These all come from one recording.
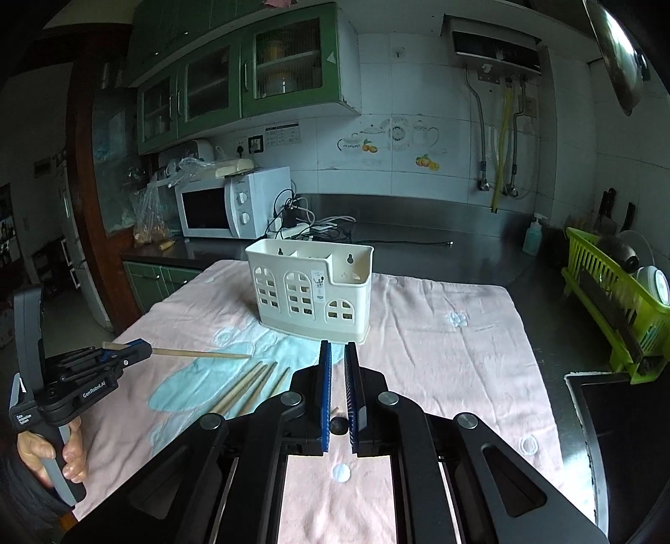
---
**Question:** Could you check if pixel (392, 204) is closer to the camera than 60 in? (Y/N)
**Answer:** Y.

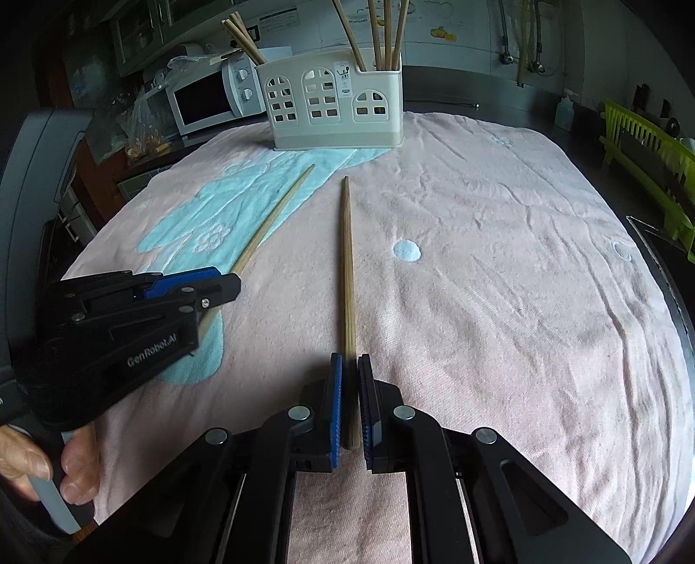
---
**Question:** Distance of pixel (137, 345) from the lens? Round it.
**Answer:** About 3 in.

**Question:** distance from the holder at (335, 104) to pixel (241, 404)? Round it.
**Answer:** About 13 in.

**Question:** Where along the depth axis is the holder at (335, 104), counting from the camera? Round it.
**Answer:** About 11 in.

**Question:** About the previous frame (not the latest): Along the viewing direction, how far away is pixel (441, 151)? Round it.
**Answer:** About 35 in.

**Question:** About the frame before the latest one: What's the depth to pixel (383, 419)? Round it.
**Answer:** About 3 in.

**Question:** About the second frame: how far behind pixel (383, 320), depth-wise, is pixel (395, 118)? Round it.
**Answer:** About 5 in.

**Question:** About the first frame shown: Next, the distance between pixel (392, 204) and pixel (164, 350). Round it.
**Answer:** About 38 in.

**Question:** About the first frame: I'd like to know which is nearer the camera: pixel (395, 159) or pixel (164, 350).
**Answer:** Pixel (164, 350).

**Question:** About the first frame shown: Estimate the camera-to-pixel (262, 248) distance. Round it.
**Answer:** About 17 in.

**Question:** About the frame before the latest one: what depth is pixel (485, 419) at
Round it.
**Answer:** About 10 in.

